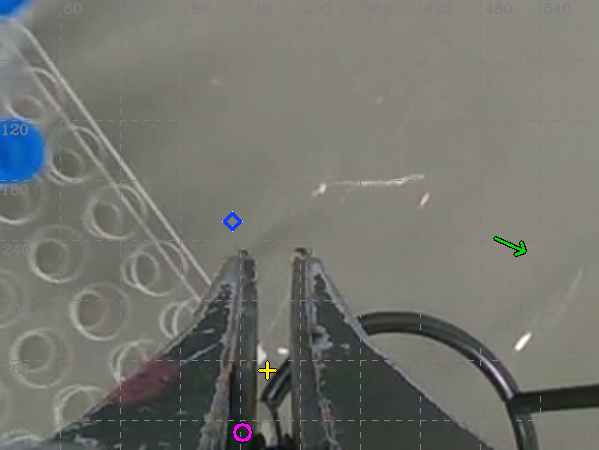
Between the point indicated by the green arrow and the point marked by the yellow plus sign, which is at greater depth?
the point indicated by the green arrow
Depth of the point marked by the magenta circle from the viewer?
8.1 centimetres
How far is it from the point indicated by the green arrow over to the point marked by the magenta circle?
25.8 centimetres
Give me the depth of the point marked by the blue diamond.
28.5 centimetres
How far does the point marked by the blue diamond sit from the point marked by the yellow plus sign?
19.0 centimetres
